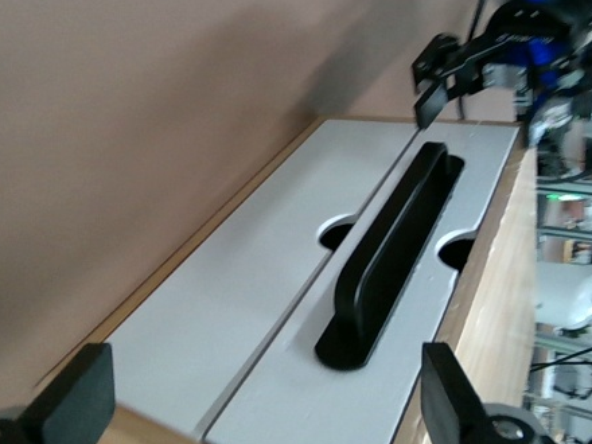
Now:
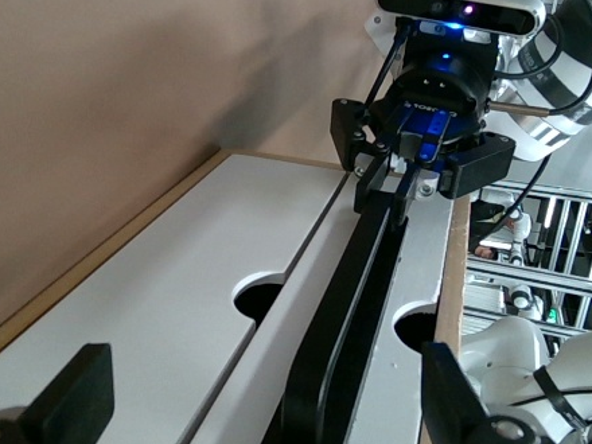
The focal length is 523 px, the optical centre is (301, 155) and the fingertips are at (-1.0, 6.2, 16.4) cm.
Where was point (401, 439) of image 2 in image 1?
[425, 329]
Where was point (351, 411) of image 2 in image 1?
[389, 309]
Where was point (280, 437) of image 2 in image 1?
[336, 326]
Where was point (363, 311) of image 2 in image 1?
[410, 238]
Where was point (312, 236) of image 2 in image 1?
[383, 182]
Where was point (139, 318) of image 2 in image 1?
[249, 256]
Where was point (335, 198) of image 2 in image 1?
[407, 148]
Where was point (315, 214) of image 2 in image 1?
[389, 164]
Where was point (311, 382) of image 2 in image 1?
[351, 287]
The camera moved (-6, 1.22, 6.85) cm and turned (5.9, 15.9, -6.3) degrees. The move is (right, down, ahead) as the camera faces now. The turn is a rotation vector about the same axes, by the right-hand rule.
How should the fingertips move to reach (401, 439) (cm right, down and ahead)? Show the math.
Same point in image 1: (425, 329)
Lens distortion: small
With the camera's turn undone = (425, 329) rotated by (-5.9, -15.9, 6.3) degrees = (257, 392)
Parallax in x = 257 - 401 = -144 px
Pixels from centre = 257 - 301 = -44 px
Depth = (focal length * move right - pixels from centre * move ahead) / parallax = (523 * (-6) - (-44) * 6.85) / (-144) = (-3138 - (-301.4)) / (-144) = -2836.6 / (-144) = 19.7 cm
Right of the camera = (x - centre x) * depth / focal length = (401 - 301) * 19.7 / 523 = 3.8 cm
Down from the camera = (y - centre y) * depth / focal length = (439 - 155) * 19.7 / 523 = 10.7 cm
From the fingertips = (right, down, depth) - fingertips = (3.8, 10.7, 19.7) - (-1.0, 6.2, 16.4) = (4.8, 4.5, 3.3) cm
Is that point where the fingertips would close? no
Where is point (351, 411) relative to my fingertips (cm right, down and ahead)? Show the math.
Same point in image 1: (389, 309)
Lens distortion: small
With the camera's turn undone = (389, 309) rotated by (-5.9, -15.9, 6.3) degrees = (222, 370)
Parallax in x = 222 - 351 = -129 px
Pixels from centre = 222 - 301 = -79 px
Depth = (focal length * move right - pixels from centre * move ahead) / parallax = (523 * (-6) - (-79) * 6.85) / (-129) = (-3138 - (-541.15)) / (-129) = -2596.85 / (-129) = 20.1 cm
Right of the camera = (x - centre x) * depth / focal length = (351 - 301) * 20.1 / 523 = 1.9 cm
Down from the camera = (y - centre y) * depth / focal length = (411 - 155) * 20.1 / 523 = 9.8 cm
From the fingertips = (right, down, depth) - fingertips = (1.9, 9.8, 20.1) - (-1.0, 6.2, 16.4) = (2.9, 3.6, 3.7) cm
Is that point where the fingertips would close? no
